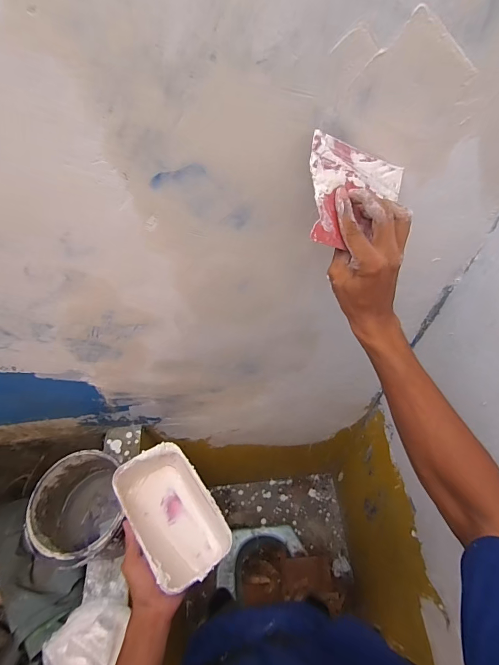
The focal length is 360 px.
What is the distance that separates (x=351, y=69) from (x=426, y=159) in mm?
140

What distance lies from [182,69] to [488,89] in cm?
29.2

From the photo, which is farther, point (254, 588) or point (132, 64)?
point (254, 588)

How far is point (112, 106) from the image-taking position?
1.081 feet

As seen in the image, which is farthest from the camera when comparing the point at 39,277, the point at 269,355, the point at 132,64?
the point at 269,355

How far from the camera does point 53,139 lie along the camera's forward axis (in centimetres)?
35.6

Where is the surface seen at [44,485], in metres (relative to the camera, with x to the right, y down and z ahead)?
(-0.405, 0.301, 0.704)

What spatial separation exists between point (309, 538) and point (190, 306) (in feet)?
4.16

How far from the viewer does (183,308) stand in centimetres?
58.5

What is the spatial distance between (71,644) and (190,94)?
90.6 cm

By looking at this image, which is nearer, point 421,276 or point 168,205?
point 168,205

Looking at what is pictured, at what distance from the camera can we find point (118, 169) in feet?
1.24

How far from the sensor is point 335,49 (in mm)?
308

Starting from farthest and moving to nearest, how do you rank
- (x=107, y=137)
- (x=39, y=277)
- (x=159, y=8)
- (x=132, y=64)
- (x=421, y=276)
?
(x=421, y=276)
(x=39, y=277)
(x=107, y=137)
(x=132, y=64)
(x=159, y=8)

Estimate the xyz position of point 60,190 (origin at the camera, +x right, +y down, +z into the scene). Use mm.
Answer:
(-211, -158, 399)

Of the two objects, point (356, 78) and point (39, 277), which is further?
point (39, 277)

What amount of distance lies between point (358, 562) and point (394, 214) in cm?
125.2

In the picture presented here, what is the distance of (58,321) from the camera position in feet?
1.88

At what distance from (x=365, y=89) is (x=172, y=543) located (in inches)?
24.70

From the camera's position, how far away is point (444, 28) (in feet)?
1.00

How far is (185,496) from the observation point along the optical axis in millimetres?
590

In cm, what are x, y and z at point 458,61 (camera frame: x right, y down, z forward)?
(19.0, -24.6, 32.4)

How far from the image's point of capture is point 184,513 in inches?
22.51
